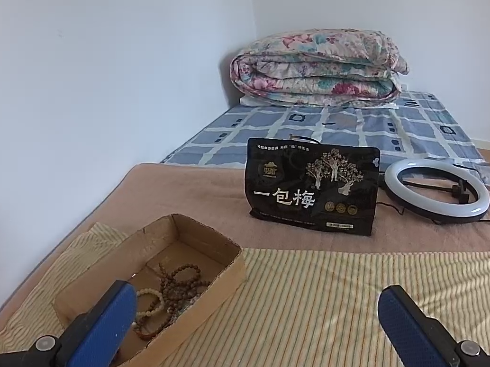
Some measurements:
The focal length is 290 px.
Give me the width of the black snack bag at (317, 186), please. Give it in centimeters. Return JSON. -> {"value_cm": 14.9}
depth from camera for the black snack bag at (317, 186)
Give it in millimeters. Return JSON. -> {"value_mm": 492}
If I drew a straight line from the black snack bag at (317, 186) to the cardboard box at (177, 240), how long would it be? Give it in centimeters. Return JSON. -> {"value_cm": 26.3}
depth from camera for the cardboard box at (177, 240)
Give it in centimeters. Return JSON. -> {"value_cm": 50.8}
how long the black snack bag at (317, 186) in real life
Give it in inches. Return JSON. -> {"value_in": 9.2}
